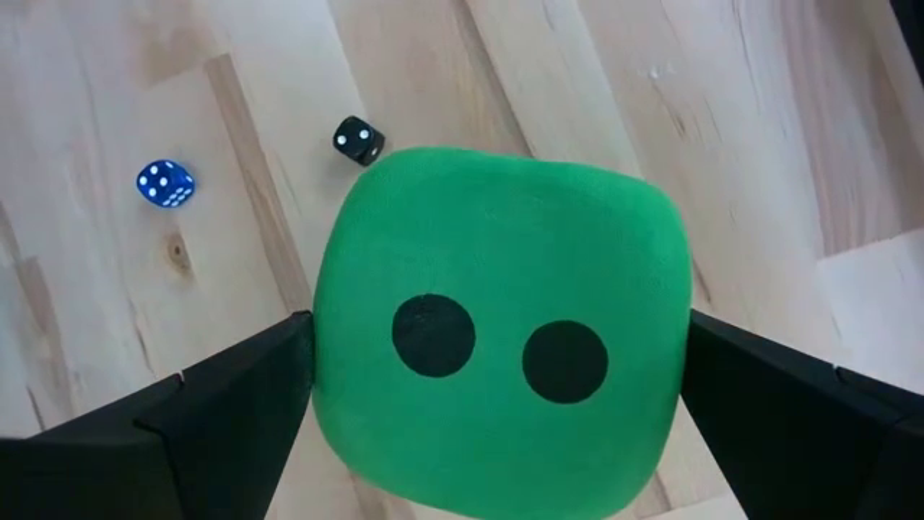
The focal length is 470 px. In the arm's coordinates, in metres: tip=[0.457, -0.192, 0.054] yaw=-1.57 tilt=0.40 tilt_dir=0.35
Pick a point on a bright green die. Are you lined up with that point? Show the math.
Bright green die: at (497, 332)
Going straight down, the gripper lands at: (505, 339)
Error right in the picture ~ -0.001 m
Error up in the picture ~ 0.005 m
Picture right, in the arm's axes = (cos(yaw), sin(yaw)) = (cos(-1.57), sin(-1.57)) = (0.001, -1.000)
Picture up, in the arm's axes = (-sin(yaw), cos(yaw)) = (1.000, 0.001)
Move = error right * picture right + error up * picture up = -0.001 * (0.001, -1.000) + 0.005 * (1.000, 0.001) = (0.005, 0.001) m
Goal = tip + move = (0.457, -0.192) + (0.005, 0.001) = (0.462, -0.191) m
Distance to move = sqrt(0.005**2 + 0.001**2) = 0.005 m
Lined up (within 0.02 m)? 0.005 < 0.02, so yes
